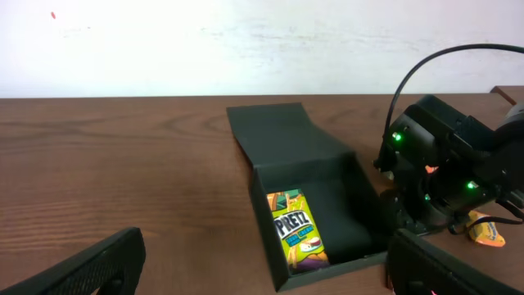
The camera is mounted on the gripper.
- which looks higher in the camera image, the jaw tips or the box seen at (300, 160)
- In the camera image, the box seen at (300, 160) appears higher than the jaw tips.
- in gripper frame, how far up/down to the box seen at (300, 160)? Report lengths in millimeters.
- The TCP, moving up or down in gripper coordinates to center on the box seen at (300, 160), needs to go 158 millimeters down.
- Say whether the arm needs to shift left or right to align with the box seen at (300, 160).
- I'm going with right.
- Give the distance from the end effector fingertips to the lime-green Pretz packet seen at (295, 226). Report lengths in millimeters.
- Estimated at 385 millimeters.
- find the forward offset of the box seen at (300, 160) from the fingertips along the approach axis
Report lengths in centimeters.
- It's 35.1 centimeters.
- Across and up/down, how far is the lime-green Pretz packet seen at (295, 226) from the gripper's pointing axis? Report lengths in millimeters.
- Move 56 millimeters to the right and 253 millimeters down.
